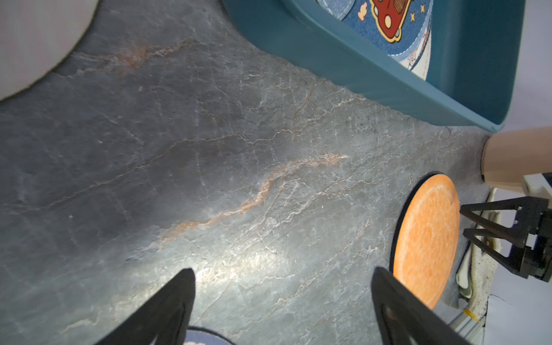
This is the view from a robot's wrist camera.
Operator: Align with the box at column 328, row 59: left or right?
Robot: right
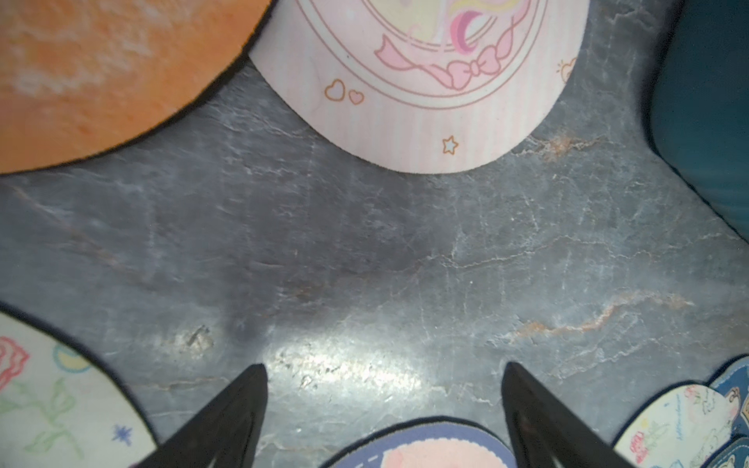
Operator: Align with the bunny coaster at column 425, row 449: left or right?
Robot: right
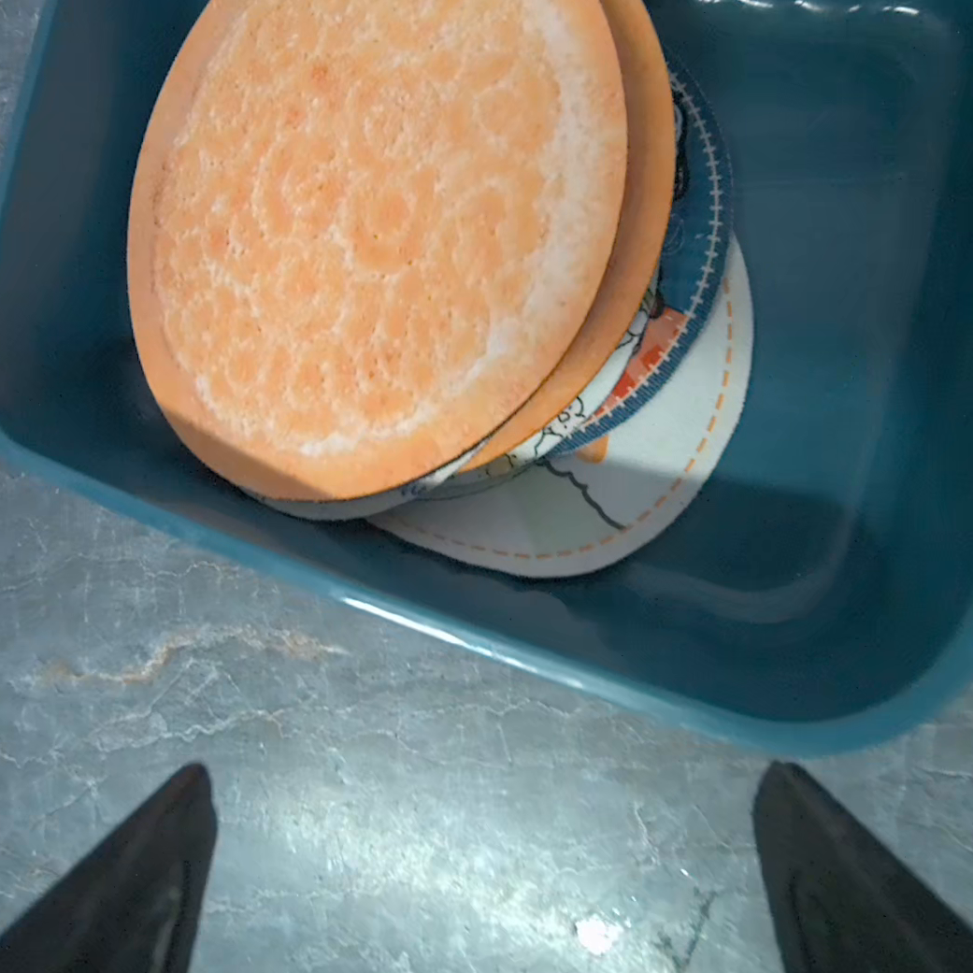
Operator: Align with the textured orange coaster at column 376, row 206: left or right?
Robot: left
